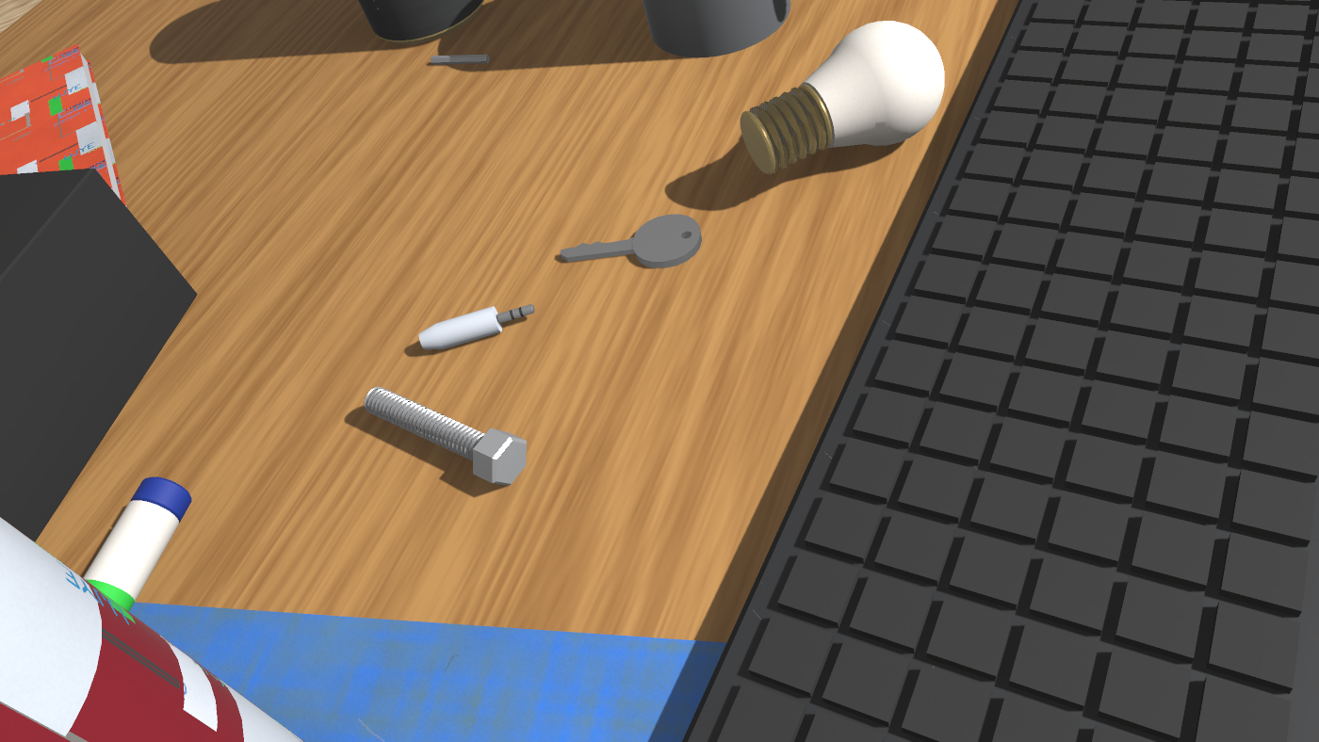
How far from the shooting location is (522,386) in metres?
0.34

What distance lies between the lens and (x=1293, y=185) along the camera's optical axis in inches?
11.79

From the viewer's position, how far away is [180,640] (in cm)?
30.4

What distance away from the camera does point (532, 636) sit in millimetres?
277

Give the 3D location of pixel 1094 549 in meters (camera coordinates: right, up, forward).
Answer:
(0.106, -0.043, 0.239)

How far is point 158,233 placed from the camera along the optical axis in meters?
0.46

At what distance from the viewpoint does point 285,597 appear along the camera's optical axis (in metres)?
0.31

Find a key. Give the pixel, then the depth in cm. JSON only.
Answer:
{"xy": [648, 243], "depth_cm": 37.1}

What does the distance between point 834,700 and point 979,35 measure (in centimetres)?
30.2

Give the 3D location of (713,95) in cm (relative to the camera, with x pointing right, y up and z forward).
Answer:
(2.4, 12.1, 43.0)

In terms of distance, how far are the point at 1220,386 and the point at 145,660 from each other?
265mm

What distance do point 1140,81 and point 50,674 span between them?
1.186ft

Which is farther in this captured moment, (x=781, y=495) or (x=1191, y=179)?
(x=1191, y=179)

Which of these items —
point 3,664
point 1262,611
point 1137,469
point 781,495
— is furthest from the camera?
point 781,495

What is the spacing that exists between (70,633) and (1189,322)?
0.28 metres

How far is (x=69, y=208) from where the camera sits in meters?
0.36

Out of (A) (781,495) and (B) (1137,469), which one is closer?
(B) (1137,469)

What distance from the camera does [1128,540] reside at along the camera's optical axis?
24.2 centimetres
